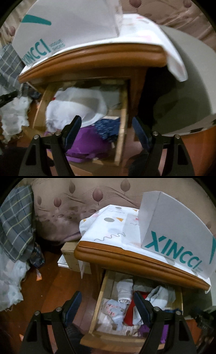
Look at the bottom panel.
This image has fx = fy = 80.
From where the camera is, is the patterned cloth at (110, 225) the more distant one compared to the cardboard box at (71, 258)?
No.

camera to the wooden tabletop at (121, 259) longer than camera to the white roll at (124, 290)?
No.

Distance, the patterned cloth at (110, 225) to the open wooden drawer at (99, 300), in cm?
I'd say 21.2 cm.

